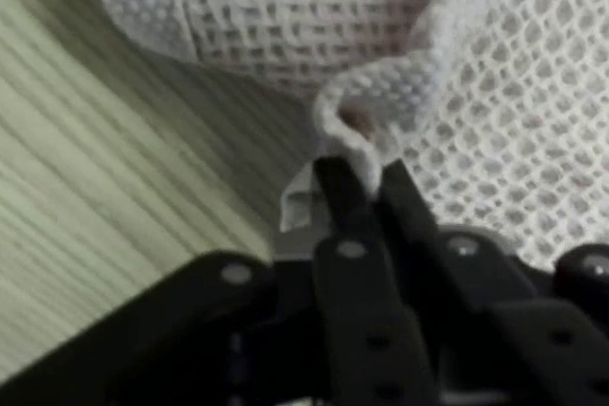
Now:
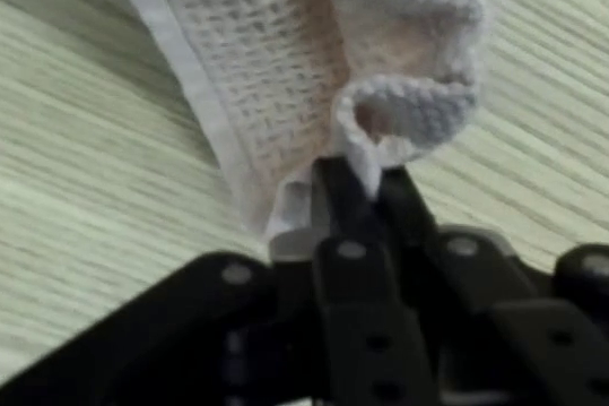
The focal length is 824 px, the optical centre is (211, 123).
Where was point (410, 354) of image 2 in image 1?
on the gripper
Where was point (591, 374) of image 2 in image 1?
on the gripper
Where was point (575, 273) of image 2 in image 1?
on the gripper
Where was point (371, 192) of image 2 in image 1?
on the gripper
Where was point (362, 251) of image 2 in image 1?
on the gripper
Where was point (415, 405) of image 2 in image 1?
on the gripper
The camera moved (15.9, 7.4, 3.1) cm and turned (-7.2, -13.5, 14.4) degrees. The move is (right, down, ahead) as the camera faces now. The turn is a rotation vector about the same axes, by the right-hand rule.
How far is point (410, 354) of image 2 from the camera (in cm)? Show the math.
Same point in image 1: it moves with the camera, so can't triangulate
Depth: about 9.3 cm
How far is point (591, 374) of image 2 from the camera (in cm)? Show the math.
Same point in image 1: it moves with the camera, so can't triangulate
Depth: about 8.9 cm
